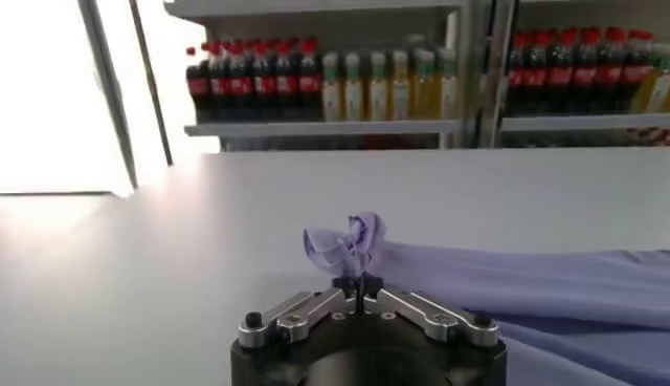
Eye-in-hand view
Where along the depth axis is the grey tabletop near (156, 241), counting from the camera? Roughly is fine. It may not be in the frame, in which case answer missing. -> Maybe 355 mm.
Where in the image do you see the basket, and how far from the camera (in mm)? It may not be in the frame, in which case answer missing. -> missing
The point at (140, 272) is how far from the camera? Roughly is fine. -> I'd say 309 mm.
